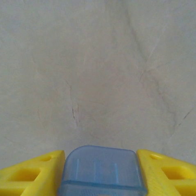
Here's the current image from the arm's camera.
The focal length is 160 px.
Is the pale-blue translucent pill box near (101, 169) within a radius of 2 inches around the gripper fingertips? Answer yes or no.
yes
